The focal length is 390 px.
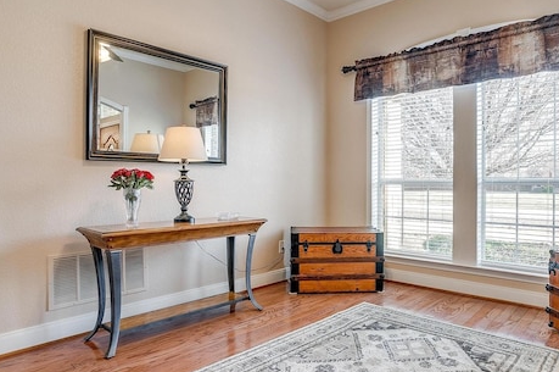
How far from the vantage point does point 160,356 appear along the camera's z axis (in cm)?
241

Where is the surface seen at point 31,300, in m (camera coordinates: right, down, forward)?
(-1.56, 0.73, 2.61)

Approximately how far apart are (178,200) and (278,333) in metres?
1.24

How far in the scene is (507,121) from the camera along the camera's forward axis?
3221 millimetres

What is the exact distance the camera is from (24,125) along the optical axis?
102 inches

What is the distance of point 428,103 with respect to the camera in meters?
3.77

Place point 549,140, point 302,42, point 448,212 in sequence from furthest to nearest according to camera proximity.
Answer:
point 302,42
point 448,212
point 549,140

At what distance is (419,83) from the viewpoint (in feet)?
12.1

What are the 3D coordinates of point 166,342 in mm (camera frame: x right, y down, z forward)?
(-735, 1027, 2628)

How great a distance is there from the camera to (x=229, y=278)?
11.0 feet

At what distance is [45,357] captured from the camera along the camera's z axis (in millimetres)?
2468

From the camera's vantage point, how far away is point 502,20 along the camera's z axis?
3223 millimetres

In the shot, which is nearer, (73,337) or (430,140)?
(73,337)

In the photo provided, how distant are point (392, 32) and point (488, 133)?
1500mm

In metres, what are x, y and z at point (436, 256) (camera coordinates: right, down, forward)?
(1.56, 0.70, 3.68)

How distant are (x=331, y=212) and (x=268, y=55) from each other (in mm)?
1909

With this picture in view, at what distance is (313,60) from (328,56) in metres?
0.27

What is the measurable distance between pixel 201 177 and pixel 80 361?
5.25ft

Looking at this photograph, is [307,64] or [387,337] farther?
[307,64]

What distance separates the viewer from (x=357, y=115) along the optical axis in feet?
14.2

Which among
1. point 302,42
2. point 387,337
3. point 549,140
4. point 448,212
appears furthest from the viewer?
point 302,42

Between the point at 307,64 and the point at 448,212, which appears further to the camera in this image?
the point at 307,64

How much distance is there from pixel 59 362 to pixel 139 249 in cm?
91
